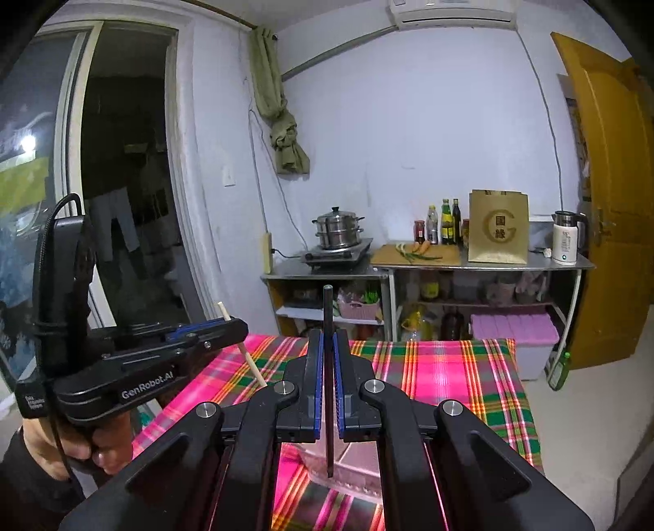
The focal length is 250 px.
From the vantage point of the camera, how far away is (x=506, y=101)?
915 millimetres

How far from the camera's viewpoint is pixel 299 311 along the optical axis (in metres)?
1.51

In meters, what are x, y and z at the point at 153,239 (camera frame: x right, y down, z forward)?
(-2.079, -0.425, 2.513)

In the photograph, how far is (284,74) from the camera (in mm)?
1347

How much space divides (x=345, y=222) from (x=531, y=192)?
1.17m

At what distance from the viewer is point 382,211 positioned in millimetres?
1512

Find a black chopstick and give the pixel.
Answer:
(328, 322)

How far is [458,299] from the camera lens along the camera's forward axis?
1350 millimetres

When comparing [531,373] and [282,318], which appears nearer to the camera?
[531,373]

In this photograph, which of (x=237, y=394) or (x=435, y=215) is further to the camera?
(x=435, y=215)

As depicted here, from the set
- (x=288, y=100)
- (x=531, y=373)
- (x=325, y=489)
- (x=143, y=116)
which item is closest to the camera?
(x=325, y=489)

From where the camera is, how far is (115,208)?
6.089ft

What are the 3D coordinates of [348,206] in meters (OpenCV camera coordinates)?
(0.153, -0.441, 1.595)

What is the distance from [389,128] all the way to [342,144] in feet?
1.07

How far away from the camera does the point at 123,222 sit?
1.95 metres

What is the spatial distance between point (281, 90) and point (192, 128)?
2.293ft

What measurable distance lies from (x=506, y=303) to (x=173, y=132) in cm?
206.0

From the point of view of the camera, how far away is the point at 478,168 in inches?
45.94
